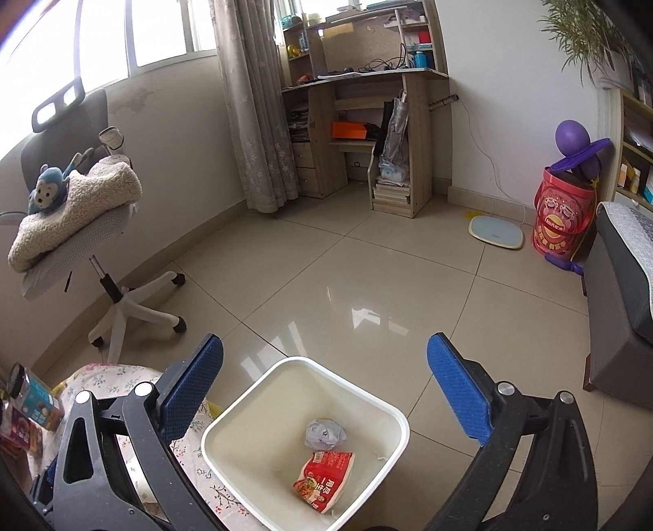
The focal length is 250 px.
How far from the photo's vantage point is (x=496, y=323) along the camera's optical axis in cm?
61.9

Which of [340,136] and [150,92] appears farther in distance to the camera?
[340,136]

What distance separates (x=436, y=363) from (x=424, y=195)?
1.28 meters

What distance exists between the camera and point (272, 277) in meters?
0.97

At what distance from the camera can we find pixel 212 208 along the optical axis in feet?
4.46

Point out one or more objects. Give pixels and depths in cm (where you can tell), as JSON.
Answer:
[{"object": "white bin", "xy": [392, 413], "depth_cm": 26.9}, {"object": "floor scale", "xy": [496, 233], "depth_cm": 94.1}, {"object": "crumpled paper ball", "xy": [325, 433], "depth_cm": 41.2}, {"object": "dark sofa", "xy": [620, 311]}, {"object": "red noodle cup", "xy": [325, 486]}, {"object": "red bucket", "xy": [563, 221]}]

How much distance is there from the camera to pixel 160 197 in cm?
109.1

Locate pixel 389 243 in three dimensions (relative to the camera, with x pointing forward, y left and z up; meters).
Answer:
(1.031, -0.262, 0.100)

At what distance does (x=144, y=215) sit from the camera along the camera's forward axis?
104.6 centimetres

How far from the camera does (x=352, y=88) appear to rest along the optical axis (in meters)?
1.23

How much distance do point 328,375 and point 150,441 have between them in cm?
31.2

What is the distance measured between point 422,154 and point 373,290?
2.407 feet

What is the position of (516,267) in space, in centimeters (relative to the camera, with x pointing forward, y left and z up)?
(77.2, -73.0, -0.1)

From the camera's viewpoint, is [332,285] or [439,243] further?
[439,243]

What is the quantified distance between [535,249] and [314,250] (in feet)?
3.30

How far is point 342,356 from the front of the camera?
2.135 ft

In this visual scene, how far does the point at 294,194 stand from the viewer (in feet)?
4.72

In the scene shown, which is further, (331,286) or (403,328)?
(331,286)
